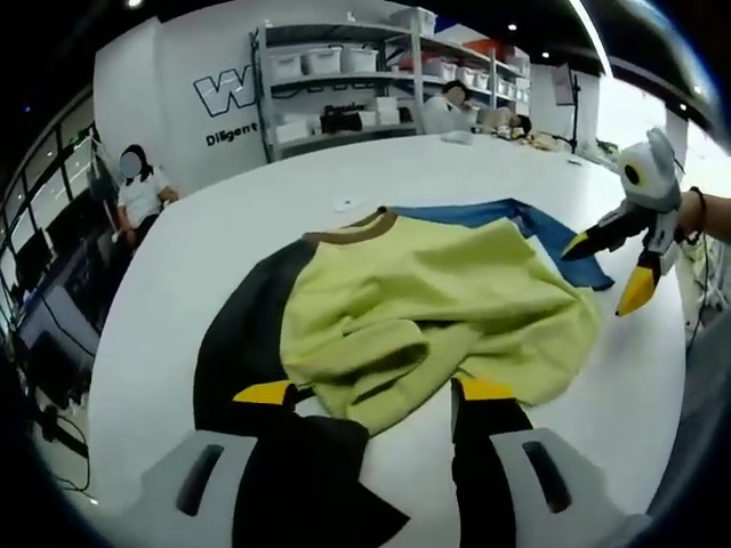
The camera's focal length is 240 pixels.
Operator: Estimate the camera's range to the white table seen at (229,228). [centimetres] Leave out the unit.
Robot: 37.8
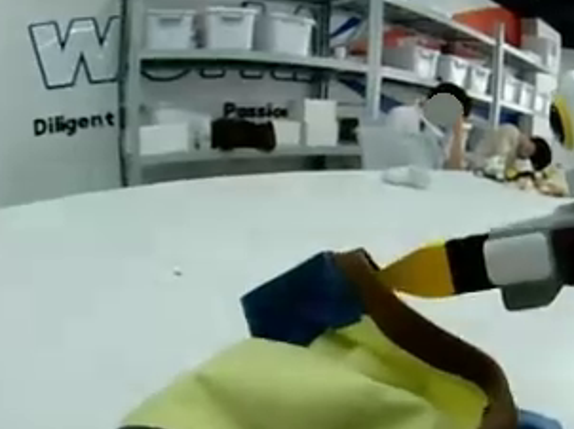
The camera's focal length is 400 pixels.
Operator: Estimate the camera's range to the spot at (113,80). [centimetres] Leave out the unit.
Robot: 229.8
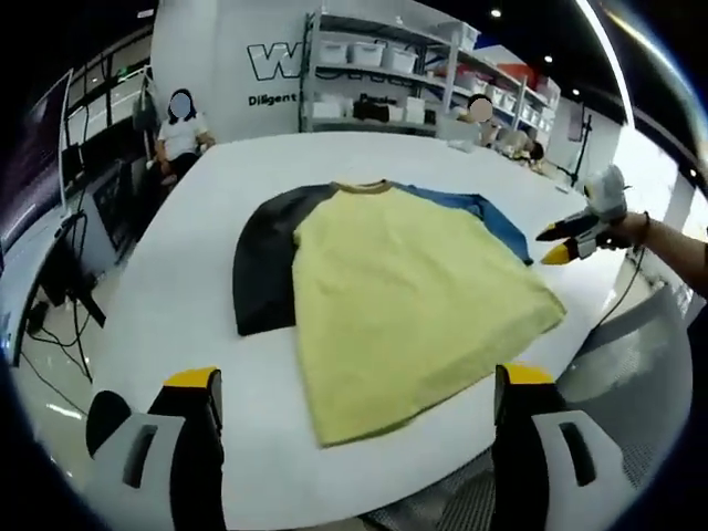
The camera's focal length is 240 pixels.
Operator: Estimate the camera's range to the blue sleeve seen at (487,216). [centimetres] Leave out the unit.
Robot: 43.1
